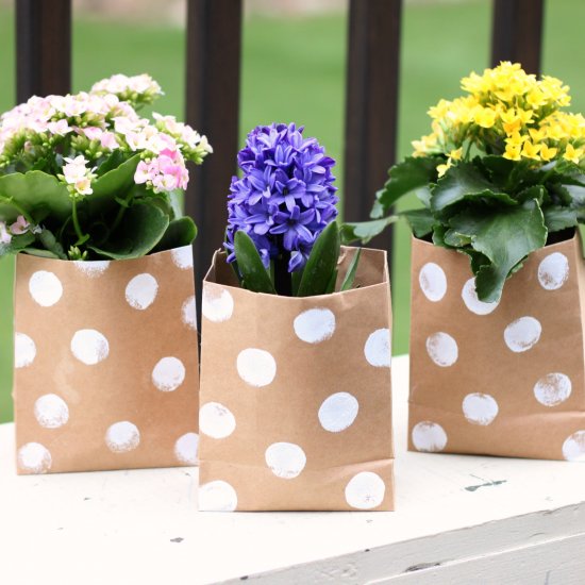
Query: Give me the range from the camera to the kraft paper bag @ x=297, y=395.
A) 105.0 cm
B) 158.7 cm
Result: A
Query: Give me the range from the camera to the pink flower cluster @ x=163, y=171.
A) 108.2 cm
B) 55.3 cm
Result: A
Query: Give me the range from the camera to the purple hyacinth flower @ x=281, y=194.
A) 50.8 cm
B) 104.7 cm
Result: B
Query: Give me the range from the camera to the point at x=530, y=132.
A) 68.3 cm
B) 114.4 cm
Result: B
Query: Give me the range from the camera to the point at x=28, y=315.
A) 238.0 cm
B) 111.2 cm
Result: B
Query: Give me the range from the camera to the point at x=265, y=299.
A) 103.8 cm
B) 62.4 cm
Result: A
